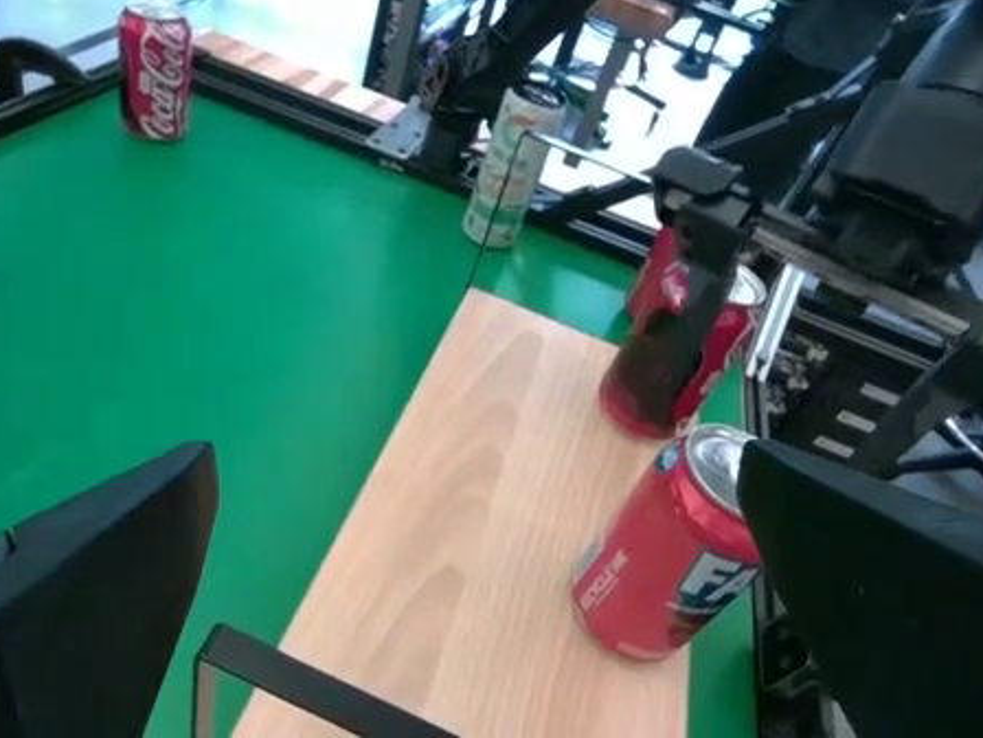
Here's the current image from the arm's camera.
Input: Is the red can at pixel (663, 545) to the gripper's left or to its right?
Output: right
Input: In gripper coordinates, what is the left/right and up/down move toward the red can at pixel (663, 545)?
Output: right 0.099 m / down 0.132 m
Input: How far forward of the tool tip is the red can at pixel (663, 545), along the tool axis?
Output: 0.167 m
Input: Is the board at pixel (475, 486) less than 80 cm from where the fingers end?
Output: yes
